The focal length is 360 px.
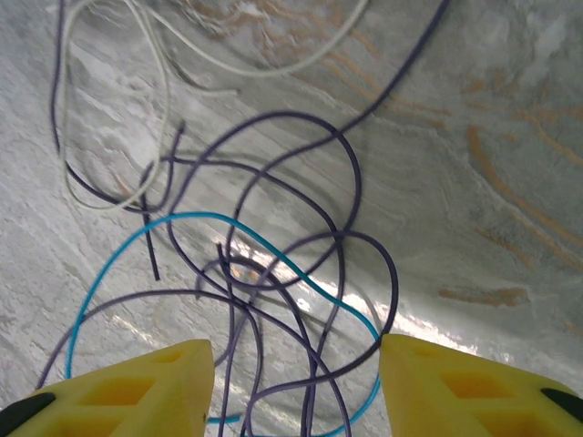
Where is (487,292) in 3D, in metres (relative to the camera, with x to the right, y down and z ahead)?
(0.059, 0.022, 0.106)

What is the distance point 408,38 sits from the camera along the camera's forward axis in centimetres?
9.9

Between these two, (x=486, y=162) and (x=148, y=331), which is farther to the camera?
(x=148, y=331)

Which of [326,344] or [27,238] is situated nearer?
[326,344]

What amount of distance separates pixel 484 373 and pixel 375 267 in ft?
0.17

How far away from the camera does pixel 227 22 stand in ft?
0.38

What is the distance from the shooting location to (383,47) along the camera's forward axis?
0.335ft

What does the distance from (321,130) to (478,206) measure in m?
0.05

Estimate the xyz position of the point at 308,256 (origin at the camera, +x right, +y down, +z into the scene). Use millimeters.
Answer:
(5, 13, 124)

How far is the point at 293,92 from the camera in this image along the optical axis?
0.375 ft

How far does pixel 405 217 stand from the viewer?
110 mm

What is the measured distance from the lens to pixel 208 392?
0.294 ft

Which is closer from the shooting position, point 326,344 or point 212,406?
point 326,344

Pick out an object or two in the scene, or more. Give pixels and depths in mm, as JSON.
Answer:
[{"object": "grey marbled tabletop", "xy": [510, 137], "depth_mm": 96}]

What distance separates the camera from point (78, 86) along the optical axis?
0.476 feet

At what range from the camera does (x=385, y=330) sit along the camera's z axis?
11.9cm

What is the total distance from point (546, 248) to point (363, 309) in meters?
0.06

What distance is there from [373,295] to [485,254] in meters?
0.04
